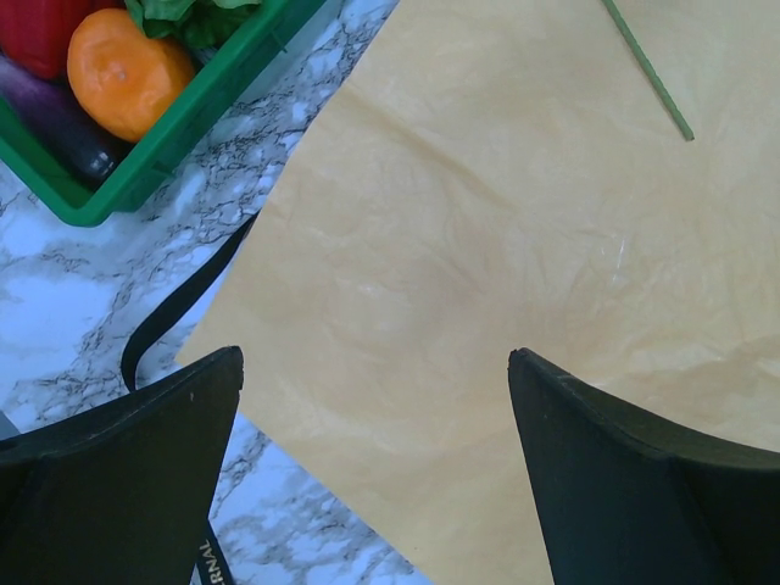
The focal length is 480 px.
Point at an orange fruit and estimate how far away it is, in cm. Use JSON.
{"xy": [128, 76], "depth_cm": 30.7}
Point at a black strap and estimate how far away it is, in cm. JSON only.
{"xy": [212, 566], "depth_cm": 38.7}
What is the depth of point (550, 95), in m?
0.340
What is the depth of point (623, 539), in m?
0.077
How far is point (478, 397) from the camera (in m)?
0.354
